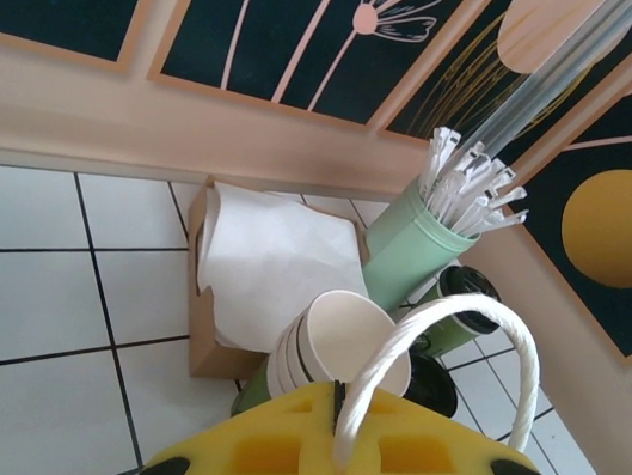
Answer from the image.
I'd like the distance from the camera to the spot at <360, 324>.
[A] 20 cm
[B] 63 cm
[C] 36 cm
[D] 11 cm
[C] 36 cm
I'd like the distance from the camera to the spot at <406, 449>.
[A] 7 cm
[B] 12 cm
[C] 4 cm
[A] 7 cm
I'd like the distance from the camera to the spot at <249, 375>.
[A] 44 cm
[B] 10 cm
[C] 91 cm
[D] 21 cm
[A] 44 cm
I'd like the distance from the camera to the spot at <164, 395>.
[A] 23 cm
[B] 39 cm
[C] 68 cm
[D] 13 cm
[B] 39 cm
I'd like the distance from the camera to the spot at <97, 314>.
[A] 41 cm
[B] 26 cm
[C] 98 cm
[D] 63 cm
[A] 41 cm
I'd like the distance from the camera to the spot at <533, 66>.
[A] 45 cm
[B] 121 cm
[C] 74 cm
[C] 74 cm
